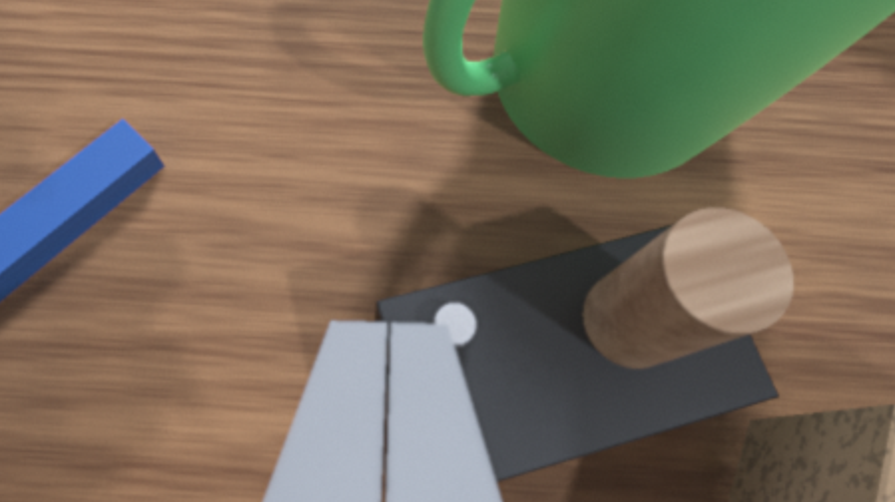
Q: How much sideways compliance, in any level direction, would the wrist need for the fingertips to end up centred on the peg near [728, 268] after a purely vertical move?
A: 6.0 centimetres
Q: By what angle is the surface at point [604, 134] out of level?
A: 85°
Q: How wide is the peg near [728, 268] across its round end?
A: 2.2 centimetres
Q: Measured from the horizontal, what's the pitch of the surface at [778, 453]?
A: 90°
